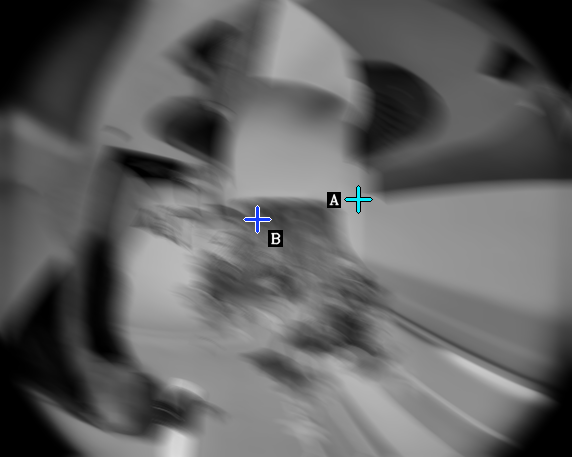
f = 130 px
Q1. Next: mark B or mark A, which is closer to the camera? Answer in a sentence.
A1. Mark B sits closer.

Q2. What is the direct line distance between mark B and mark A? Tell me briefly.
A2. Best guess: 1.132 meters.

